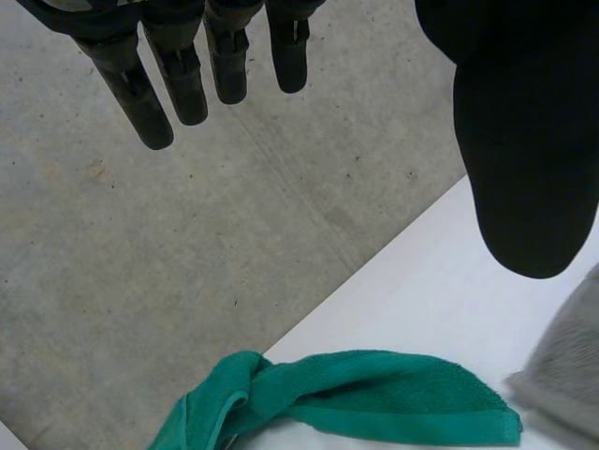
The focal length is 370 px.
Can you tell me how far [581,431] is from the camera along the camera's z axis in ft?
0.677

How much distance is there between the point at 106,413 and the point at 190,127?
0.481 metres

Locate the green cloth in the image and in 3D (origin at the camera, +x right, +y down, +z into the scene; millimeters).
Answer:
(374,404), at (63, 150, 311)

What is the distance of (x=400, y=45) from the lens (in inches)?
29.25

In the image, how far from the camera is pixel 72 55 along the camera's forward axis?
0.578 metres

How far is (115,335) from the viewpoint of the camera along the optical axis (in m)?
0.579

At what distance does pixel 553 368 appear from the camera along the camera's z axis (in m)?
0.248

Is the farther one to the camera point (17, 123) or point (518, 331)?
point (17, 123)

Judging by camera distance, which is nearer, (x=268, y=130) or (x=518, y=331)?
(x=518, y=331)

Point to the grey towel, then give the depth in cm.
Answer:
[571,376], 23.6 cm

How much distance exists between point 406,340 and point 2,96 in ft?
2.186

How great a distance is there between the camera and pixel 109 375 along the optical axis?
1.885 feet

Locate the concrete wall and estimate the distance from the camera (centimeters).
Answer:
[141, 263], 59.4 centimeters

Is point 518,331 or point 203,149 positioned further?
point 203,149

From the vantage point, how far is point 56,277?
56.0 cm

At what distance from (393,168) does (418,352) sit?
443mm

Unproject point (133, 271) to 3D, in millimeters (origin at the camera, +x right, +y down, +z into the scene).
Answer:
(-269, 70, 590)

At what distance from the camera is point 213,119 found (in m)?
0.635

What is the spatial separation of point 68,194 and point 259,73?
378mm

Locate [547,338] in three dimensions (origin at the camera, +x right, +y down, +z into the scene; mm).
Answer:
(185, 83, 272)
